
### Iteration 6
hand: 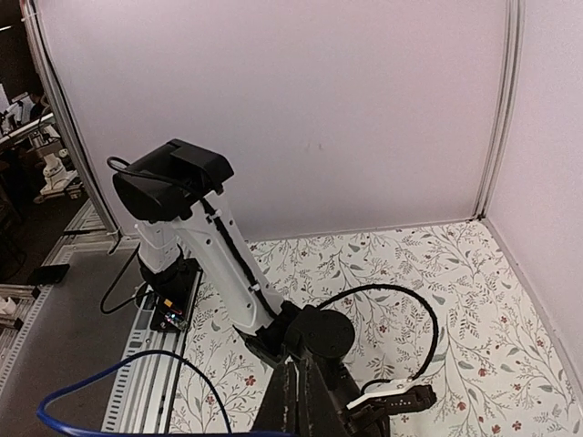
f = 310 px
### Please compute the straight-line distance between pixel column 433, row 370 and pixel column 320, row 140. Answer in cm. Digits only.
50.6

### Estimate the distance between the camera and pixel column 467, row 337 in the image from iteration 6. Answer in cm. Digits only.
47.3


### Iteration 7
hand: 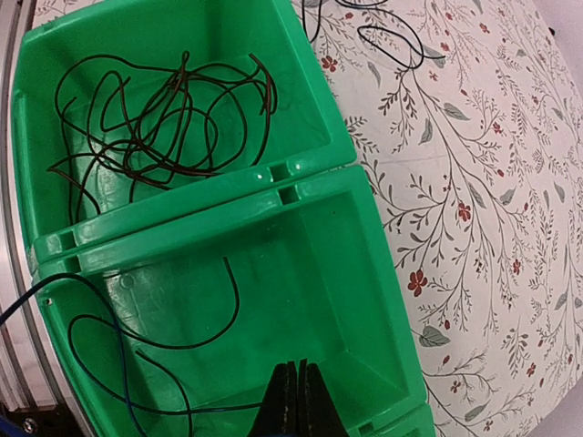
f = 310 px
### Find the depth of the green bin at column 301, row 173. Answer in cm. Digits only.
12.2


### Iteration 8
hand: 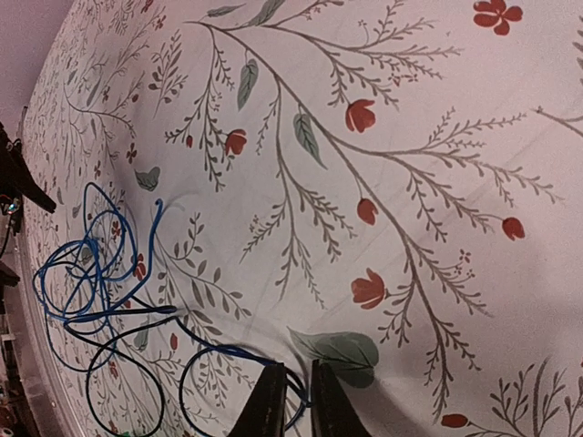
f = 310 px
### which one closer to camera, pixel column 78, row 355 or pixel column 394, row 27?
pixel column 394, row 27

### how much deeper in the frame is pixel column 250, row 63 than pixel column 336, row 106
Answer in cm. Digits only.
2.2

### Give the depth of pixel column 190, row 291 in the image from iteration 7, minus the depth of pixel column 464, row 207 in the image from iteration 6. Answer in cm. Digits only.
-58.4

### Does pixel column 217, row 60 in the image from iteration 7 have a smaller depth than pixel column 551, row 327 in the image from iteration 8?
No


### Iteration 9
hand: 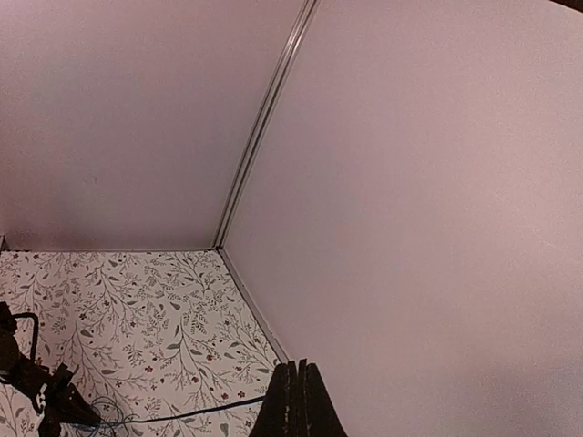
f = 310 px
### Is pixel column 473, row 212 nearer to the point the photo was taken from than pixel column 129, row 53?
Yes


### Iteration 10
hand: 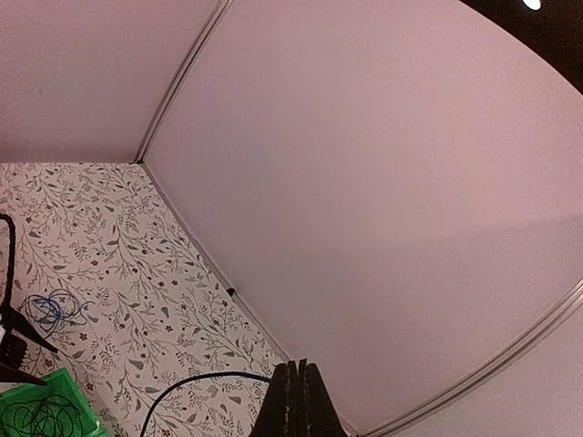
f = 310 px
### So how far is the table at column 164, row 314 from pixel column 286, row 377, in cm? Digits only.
66.8

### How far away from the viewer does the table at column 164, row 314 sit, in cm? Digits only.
65.2

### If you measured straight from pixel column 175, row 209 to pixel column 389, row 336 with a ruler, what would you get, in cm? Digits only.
74.1

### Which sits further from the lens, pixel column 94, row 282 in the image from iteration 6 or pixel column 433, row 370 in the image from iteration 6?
pixel column 94, row 282 in the image from iteration 6


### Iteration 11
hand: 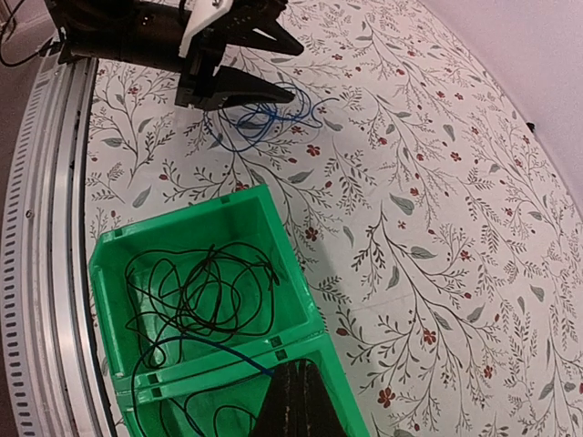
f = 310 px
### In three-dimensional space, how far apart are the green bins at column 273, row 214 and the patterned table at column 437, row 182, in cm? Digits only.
23.6

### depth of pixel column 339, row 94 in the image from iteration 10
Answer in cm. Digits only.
66.7

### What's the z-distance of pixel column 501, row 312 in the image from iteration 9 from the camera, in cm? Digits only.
37.6

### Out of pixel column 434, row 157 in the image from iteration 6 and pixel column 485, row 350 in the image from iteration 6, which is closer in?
pixel column 485, row 350 in the image from iteration 6

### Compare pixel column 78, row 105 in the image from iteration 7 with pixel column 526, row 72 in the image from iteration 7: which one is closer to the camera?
pixel column 78, row 105 in the image from iteration 7

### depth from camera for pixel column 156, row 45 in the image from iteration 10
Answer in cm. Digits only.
78.9

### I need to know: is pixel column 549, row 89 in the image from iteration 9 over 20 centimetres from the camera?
Yes

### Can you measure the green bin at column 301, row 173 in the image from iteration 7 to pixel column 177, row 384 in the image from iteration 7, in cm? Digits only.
15.4

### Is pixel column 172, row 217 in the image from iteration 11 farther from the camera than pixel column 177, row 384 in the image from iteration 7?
Yes

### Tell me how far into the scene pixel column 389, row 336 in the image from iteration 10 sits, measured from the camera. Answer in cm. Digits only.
64.7

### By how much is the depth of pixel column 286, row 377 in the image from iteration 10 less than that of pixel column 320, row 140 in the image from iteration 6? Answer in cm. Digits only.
57.4

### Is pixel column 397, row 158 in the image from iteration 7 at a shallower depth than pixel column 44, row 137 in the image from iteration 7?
No

